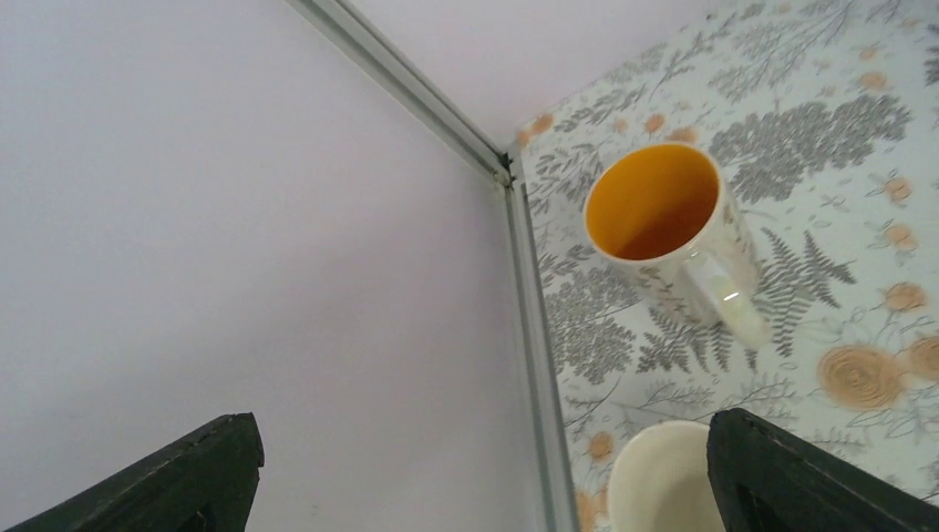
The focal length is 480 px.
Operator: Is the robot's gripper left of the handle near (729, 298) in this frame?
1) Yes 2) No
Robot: 1
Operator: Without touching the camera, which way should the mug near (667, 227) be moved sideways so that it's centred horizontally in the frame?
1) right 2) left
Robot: 2
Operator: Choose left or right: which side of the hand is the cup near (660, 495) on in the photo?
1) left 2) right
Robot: 2
